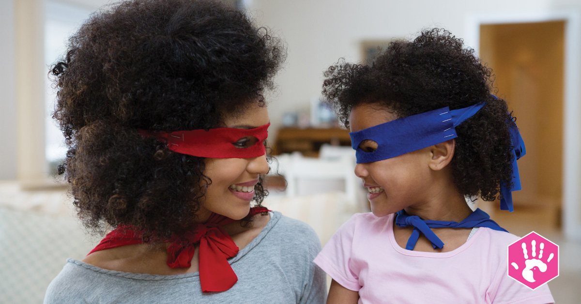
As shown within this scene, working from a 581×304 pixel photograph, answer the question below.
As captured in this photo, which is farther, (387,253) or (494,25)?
(494,25)

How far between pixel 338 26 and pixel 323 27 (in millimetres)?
271

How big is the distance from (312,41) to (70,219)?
6.35m

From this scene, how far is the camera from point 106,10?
44.2 inches

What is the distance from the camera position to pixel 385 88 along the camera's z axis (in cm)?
109

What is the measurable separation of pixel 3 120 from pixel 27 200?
7.95 feet

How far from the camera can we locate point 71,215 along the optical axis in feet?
6.96

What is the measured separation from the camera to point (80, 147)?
1017mm

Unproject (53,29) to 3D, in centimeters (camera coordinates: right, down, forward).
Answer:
(-249, -129, 471)

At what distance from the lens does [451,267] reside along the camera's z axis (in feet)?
3.40

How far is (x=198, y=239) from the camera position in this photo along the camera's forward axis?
1.17 m

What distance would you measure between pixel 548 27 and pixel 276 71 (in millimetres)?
8666

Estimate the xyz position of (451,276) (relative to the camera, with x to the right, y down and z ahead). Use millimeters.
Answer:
(369, 286, 1028)

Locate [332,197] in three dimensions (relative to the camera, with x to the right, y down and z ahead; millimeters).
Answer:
(192, 209, 2043)

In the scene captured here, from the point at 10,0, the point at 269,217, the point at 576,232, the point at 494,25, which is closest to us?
the point at 269,217

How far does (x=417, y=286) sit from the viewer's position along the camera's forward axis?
41.4 inches

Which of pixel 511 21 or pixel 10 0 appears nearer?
pixel 10 0

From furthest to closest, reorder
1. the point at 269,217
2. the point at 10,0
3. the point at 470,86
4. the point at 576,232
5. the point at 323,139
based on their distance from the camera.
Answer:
the point at 323,139
the point at 576,232
the point at 10,0
the point at 269,217
the point at 470,86

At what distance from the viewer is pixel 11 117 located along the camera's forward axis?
4211 mm

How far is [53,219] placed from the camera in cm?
200

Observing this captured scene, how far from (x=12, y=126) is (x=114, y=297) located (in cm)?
390

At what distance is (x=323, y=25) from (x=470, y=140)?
6974mm
